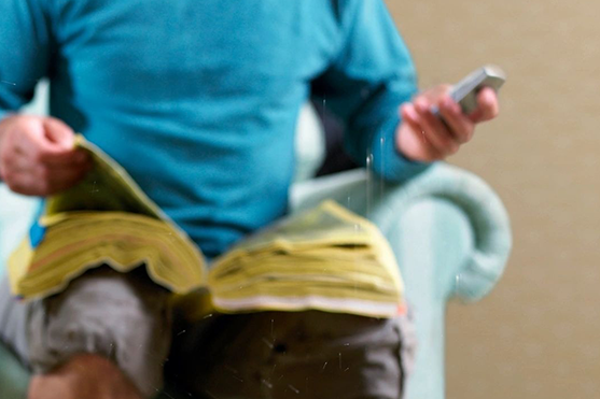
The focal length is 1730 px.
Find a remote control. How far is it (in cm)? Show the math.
Location: (475, 86)
Endpoints: (436, 114), (501, 69)
Size in pixels = √((501 - 436)² + (114 - 69)²) = 79 px
Real size ≈ 9.0 cm
Distance = focal length · real size / size in pixels = 1730 · 9.0 / 79 = 197.1 cm
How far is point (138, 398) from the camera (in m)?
2.105
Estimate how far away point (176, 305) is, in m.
2.109
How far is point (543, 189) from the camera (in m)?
2.025
